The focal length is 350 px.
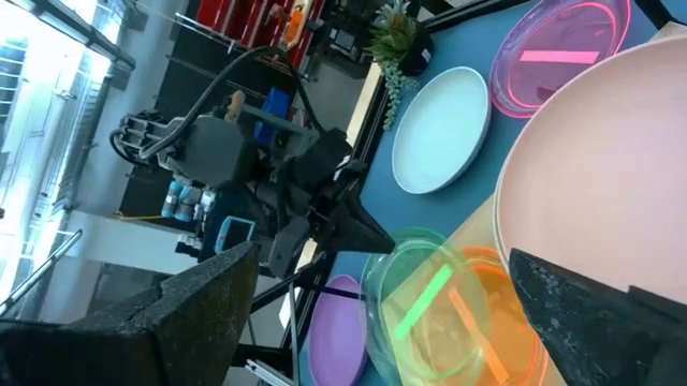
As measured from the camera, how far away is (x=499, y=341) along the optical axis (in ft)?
1.012

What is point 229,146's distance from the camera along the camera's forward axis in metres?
0.299

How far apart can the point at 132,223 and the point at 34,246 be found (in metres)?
0.980

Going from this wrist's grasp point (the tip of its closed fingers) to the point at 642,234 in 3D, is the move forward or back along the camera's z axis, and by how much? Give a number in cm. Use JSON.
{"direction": "forward", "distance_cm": 13.2}

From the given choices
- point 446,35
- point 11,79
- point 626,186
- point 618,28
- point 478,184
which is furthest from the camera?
point 11,79

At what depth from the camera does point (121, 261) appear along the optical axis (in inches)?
169.19

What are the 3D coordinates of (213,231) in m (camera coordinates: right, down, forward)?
(-0.974, 0.270, 2.575)

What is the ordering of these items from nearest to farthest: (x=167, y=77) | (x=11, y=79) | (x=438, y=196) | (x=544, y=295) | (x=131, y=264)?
(x=544, y=295)
(x=438, y=196)
(x=11, y=79)
(x=167, y=77)
(x=131, y=264)

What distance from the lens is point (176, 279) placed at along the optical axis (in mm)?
79

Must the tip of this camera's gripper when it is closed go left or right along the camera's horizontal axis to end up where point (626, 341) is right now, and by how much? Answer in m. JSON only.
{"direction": "right", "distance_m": 0.043}

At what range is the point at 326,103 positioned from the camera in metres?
3.478

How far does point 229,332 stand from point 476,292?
30.8cm

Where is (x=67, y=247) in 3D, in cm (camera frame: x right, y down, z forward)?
(-330.4, 62.6, 410.0)

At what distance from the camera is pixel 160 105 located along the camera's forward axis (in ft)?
12.636

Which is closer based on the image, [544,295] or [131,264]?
[544,295]

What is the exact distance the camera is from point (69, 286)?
4152 millimetres

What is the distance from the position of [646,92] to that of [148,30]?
184.51 inches

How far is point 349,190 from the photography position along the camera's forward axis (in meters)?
0.377

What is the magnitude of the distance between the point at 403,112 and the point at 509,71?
22.9cm

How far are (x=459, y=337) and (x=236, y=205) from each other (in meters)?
2.437

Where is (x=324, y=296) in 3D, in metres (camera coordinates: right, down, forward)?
(-0.037, 0.193, 0.660)

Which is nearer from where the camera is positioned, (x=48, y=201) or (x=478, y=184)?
(x=478, y=184)

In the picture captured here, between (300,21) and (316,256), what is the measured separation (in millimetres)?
2490

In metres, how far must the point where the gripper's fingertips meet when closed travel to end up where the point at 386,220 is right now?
0.487

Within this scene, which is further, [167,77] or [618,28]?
[167,77]

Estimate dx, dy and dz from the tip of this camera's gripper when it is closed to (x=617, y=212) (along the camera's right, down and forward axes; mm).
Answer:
(194, -5, 148)

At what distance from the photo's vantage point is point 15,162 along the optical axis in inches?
134.20
